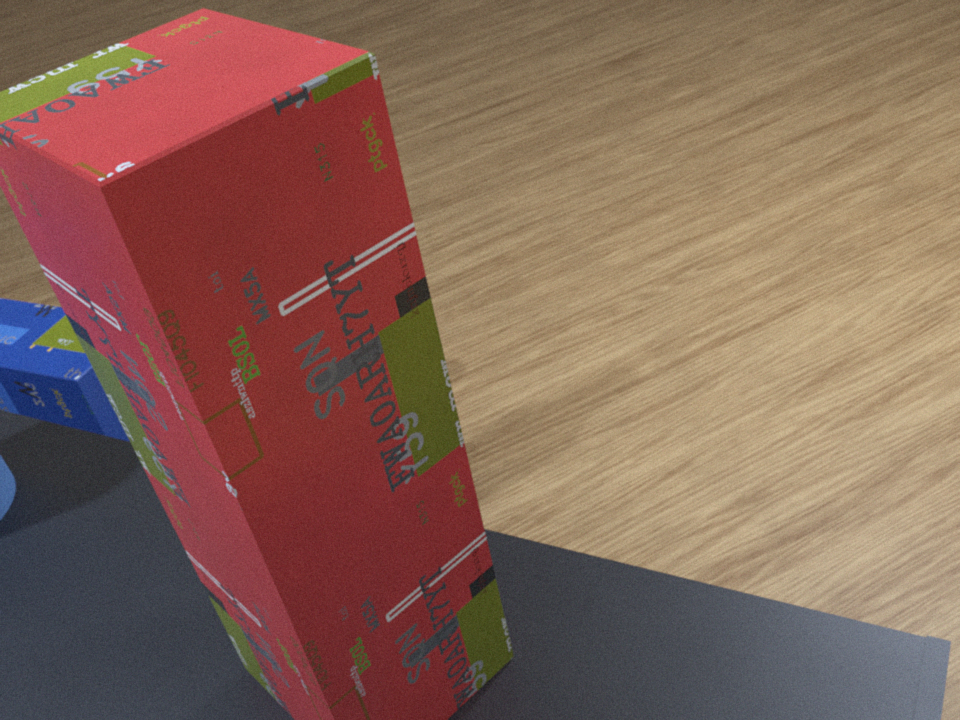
The spot at pixel (249, 623) farther than the box located at (269, 351) by? Answer: 8.5 cm, approximately.
Is the spot at pixel (264, 667) more distant from the camera than 60 cm? Answer: no
As seen in the photo, which lies farther from the camera: the spot at pixel (583, 56) or the spot at pixel (569, 294)? Answer: The spot at pixel (583, 56) lies farther out.
distance camera the spot at pixel (285, 234) Answer: The spot at pixel (285, 234) sits about 22.1 cm away.
Estimate the distance that separates the spot at pixel (630, 579) and the box located at (269, 351). Answer: Around 19.7 cm, point to point.
